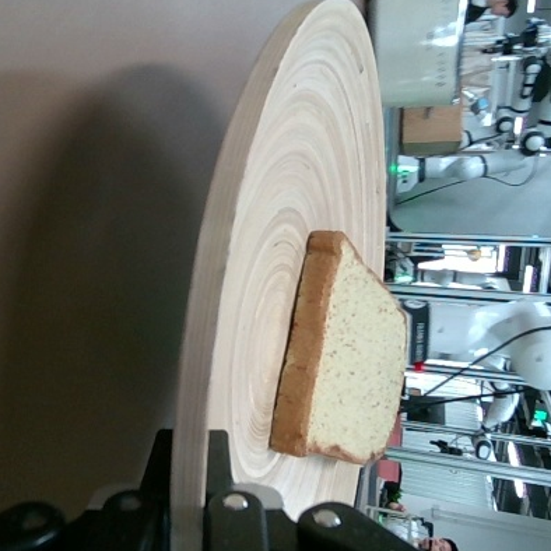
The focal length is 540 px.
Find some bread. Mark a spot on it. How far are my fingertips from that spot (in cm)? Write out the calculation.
Where the fingertips would meet: at (192, 461), depth ≈ 16.4 cm
Bread: at (344, 354), depth ≈ 29.3 cm
Forward = object depth − fingertip depth = 29.3 − 16.4 = 12.9 cm
Right of the fingertips ≈ 7.4 cm
Down from the fingertips ≈ -0.9 cm
Straight-line distance = √(forward² + right² + down²) = √(12.9² + 7.4² + (-0.9)²) = 14.9 cm
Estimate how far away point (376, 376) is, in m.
0.334
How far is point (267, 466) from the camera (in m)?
0.252
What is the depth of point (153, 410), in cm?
25.1
